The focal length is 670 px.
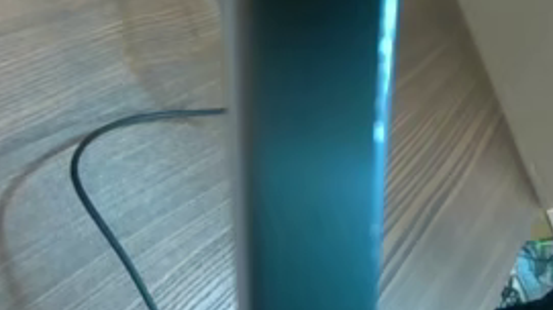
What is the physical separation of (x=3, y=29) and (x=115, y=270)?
0.151 metres

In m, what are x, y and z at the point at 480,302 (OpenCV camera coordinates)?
(0.224, 0.162, 0.712)

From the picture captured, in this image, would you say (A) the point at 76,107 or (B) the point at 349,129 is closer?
(B) the point at 349,129

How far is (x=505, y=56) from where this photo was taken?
832 mm

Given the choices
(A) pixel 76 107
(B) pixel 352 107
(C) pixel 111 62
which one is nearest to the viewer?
(B) pixel 352 107

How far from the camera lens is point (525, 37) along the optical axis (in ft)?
2.646

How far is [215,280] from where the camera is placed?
0.447 meters

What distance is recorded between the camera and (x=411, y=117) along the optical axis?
0.687 metres

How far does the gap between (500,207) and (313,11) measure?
0.808 metres

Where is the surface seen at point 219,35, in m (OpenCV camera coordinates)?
(-0.042, -0.090, 0.505)

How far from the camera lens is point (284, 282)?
5.3 centimetres

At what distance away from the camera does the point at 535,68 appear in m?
0.818

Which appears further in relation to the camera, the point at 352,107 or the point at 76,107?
the point at 76,107

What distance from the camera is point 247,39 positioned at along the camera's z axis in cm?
4.7

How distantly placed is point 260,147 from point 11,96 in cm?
35.6

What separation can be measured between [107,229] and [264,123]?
1.192 feet

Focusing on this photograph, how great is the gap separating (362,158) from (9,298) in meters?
0.338

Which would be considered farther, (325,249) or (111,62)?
(111,62)

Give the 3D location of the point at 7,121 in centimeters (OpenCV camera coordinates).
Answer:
(-14.6, -1.8, 36.9)

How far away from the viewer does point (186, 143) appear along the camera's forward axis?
457 millimetres

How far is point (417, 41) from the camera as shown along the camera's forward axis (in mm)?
736

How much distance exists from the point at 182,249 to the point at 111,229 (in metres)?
0.053

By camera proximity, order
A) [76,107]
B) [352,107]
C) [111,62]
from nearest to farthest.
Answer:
1. [352,107]
2. [76,107]
3. [111,62]
